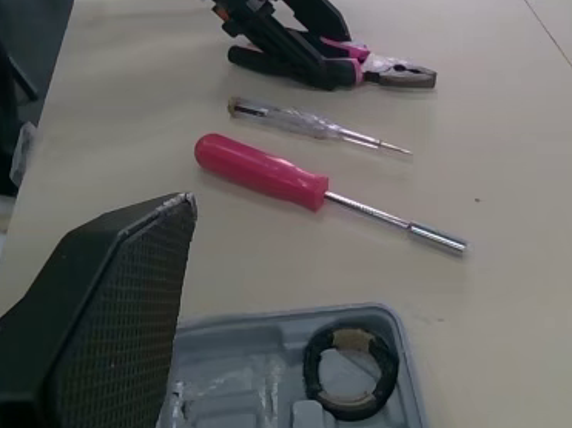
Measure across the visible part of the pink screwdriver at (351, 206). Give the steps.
Real size ≈ 17.1 cm
Edges: (196, 147), (464, 249)
Apparent size = sqrt((464 - 196)^2 + (249 - 147)^2) = 287 px
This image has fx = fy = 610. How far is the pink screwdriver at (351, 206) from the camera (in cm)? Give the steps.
Distance from the camera = focal length * real size / apparent size = 610 * 17.1 / 287 = 36.3 cm
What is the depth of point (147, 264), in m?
0.080
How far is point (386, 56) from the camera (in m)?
0.470
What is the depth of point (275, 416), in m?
0.270
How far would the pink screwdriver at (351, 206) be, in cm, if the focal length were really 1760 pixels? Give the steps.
Distance from the camera = focal length * real size / apparent size = 1760 * 17.1 / 287 = 104.9 cm
